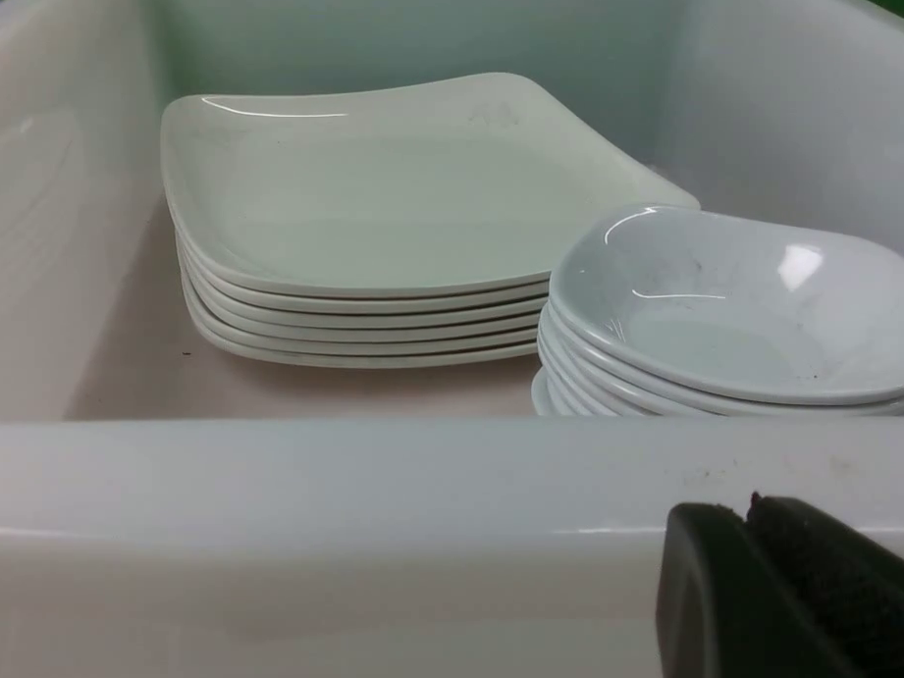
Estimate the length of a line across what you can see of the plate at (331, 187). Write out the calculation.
True size ≈ 23.4 cm
Opposite edges: (170, 206), (650, 170)
Size in pixels = √((650 − 170)² + (206 − 170)²) = 481 px
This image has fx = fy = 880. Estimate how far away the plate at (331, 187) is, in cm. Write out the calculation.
Distance = focal length × true size / size in pixels = 880 × 23.4 / 481 = 42.8 cm
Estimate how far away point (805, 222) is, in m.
0.409
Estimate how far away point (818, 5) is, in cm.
41.2
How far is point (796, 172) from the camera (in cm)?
42.0
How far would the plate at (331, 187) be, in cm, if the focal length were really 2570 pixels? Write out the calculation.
Distance = focal length × true size / size in pixels = 2570 × 23.4 / 481 = 125.0 cm
